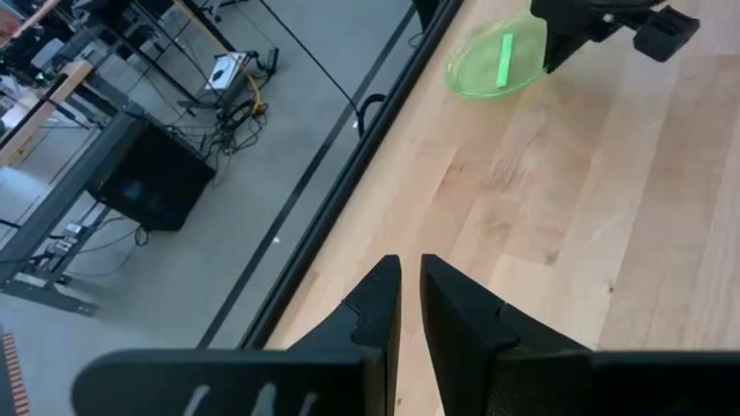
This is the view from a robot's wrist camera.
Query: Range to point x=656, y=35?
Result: 11.9 in
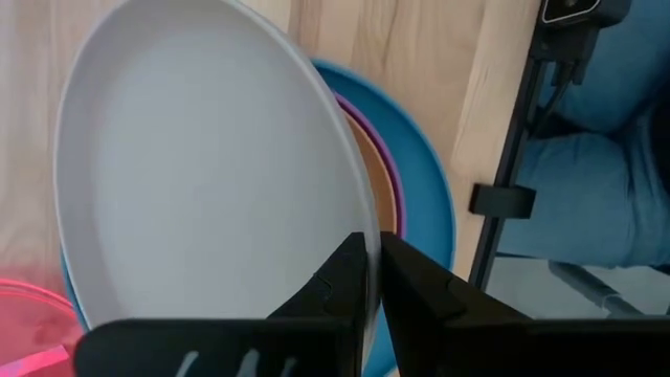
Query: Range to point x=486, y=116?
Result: 10.3 in
